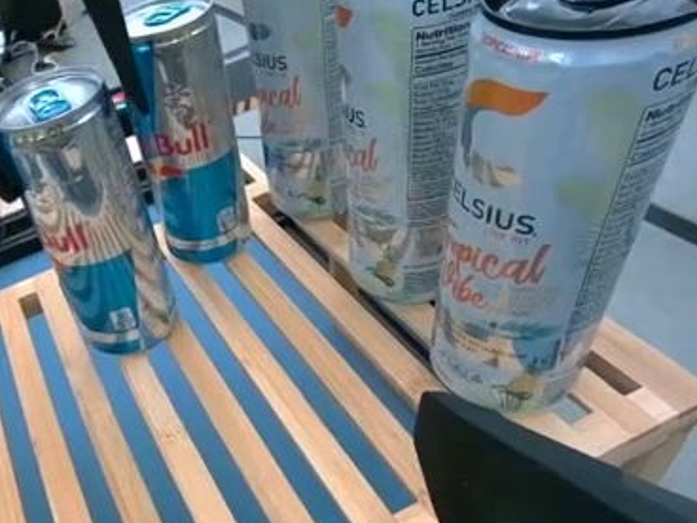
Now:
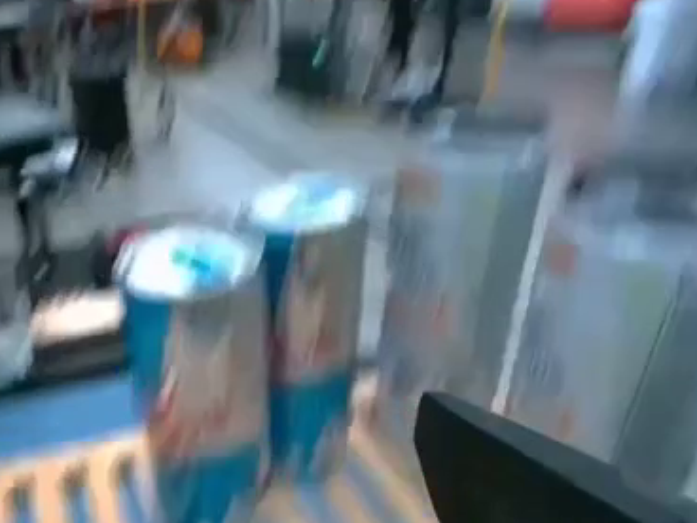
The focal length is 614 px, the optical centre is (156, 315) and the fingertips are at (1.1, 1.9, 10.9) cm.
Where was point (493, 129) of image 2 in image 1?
out of view
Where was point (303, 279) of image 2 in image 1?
[165, 81]
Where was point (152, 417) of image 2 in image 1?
[46, 239]
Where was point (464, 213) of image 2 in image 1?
out of view
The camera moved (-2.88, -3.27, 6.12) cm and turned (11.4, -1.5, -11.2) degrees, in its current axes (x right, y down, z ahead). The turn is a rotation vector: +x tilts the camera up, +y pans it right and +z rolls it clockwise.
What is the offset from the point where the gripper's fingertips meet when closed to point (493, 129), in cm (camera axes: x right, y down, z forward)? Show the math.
Match in image 1: out of view, so can't triangulate
Depth ~ 24.0 cm
Right of the camera ~ 13.3 cm
Down from the camera ~ -7.4 cm
From the fingertips = (right, down, depth) - fingertips = (13.3, -7.4, 24.0) - (1.1, 1.9, 10.9) = (12.2, -9.3, 13.1) cm
Is that point where the fingertips would close? no
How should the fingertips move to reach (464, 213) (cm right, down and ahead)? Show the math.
Match in image 1: out of view, so can't triangulate
Depth ~ 23.8 cm
Right of the camera ~ 12.1 cm
Down from the camera ~ -4.0 cm
From the fingertips = (right, down, depth) - fingertips = (12.1, -4.0, 23.8) - (1.1, 1.9, 10.9) = (11.0, -5.9, 12.9) cm
Is that point where the fingertips would close? no
